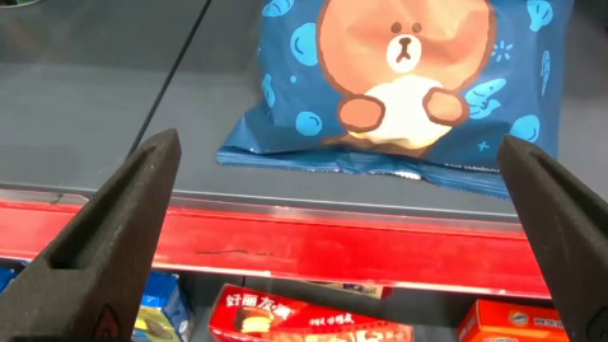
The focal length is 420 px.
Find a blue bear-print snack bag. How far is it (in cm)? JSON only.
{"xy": [416, 43], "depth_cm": 17.4}
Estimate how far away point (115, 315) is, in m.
0.080
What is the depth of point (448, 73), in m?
0.178
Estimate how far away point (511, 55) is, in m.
0.179
